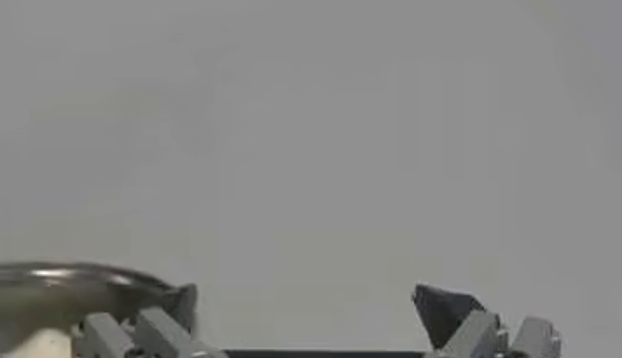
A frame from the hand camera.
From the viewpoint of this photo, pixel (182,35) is 601 millimeters away.
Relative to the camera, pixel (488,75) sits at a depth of 444 millimeters.
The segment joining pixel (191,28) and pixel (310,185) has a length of 214 millimeters.
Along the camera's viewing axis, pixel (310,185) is 540 millimeters out.
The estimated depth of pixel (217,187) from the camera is 600 millimeters.
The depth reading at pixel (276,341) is 583 millimeters.
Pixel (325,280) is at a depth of 543 millimeters.
